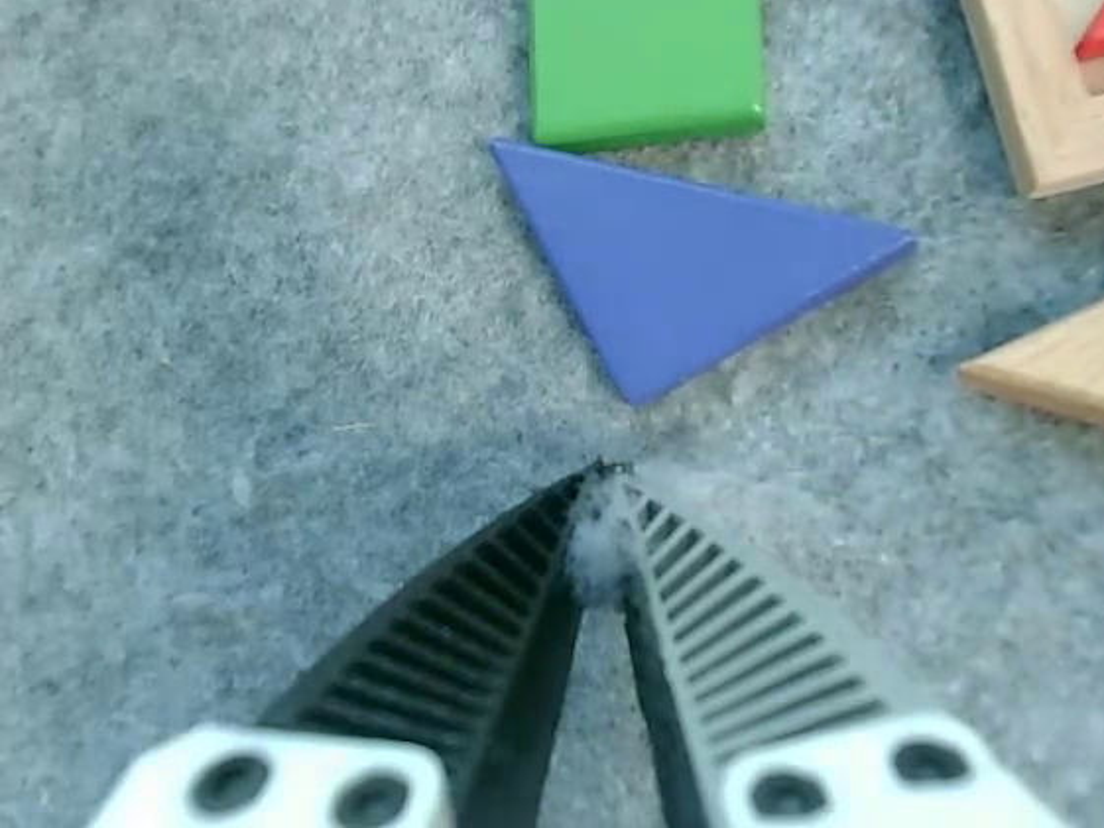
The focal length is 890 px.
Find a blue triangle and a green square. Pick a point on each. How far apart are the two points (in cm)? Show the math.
Blue triangle: pixel (679, 268), depth ≈ 12.7 cm
Green square: pixel (648, 18), depth ≈ 13.0 cm
Offset in the image plane ≈ 3.7 cm
Depth offset = 13.0 - 12.7 = 0.3 cm
Straight-line distance = √(offset in the image plane² + depth offset²) = √(3.7² + 0.3²) = 3.7 cm
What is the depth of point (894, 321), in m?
0.129
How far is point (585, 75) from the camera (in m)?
0.132
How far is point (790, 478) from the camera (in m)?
0.130
